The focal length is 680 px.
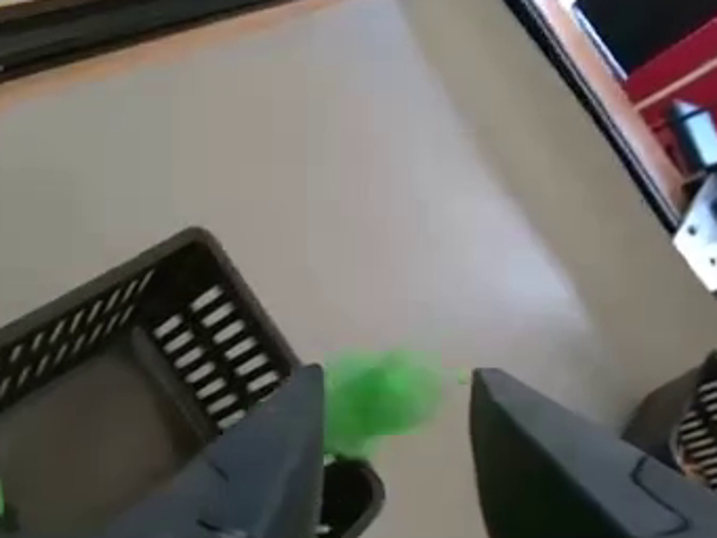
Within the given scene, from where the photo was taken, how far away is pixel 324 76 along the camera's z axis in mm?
377

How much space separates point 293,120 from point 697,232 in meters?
0.38

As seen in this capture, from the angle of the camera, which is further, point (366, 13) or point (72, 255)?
point (366, 13)

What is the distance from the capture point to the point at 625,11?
2210 millimetres

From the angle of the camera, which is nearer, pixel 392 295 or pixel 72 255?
pixel 72 255

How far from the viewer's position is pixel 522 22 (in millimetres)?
534

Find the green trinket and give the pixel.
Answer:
(375, 398)

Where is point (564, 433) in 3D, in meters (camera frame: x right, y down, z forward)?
(0.024, 0.019, 0.080)

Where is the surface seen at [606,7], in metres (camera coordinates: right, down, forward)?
(0.814, -0.863, 2.308)

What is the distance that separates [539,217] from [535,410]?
0.39 metres

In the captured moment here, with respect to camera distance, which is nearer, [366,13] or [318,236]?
[318,236]

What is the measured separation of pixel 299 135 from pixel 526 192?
0.589ft

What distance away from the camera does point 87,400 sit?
0.743 feet

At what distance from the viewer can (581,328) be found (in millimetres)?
438

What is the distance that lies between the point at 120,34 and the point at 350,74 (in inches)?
5.59

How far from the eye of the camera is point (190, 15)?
32.0 cm

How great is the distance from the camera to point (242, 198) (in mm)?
308

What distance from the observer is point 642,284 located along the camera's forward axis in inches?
19.32
